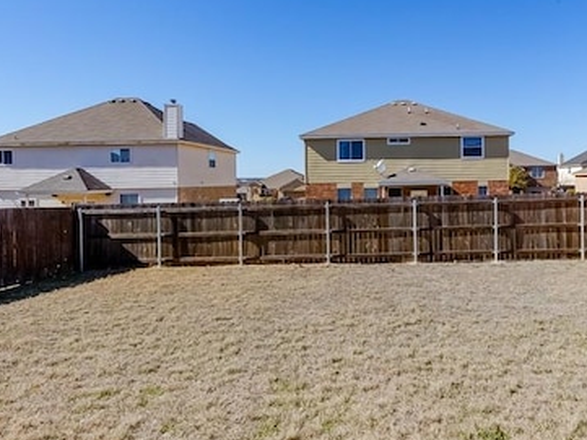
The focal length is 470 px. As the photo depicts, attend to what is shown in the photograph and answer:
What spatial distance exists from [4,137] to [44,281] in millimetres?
16423

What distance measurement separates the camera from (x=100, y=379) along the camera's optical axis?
5076 mm

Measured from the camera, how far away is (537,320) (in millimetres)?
6039

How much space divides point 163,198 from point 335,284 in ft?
52.7

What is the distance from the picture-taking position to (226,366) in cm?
518

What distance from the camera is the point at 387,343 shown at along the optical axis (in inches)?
218

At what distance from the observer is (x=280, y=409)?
4014mm

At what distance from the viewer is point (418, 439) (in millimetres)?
3305

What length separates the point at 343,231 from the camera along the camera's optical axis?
12.1m

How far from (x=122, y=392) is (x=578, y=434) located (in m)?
3.82

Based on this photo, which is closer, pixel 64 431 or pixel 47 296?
pixel 64 431

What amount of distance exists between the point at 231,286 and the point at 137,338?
3.46 metres

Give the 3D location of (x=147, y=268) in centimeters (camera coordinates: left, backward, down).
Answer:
(351, -1271, 117)

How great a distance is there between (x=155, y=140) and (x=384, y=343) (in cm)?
1987

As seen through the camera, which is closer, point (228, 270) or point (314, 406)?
point (314, 406)

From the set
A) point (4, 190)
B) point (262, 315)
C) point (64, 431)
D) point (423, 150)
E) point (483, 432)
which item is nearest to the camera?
point (483, 432)

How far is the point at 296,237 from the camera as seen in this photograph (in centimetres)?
1233

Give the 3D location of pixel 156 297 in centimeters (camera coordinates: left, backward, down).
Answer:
(233, -908, 136)

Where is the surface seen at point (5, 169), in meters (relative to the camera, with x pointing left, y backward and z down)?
(13.20, -24.87, -2.50)

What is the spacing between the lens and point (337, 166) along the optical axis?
68.7 feet

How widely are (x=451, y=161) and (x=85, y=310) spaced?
16.1 m

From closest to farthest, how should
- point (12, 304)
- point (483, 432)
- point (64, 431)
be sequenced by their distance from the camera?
point (483, 432)
point (64, 431)
point (12, 304)

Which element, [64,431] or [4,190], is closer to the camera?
[64,431]
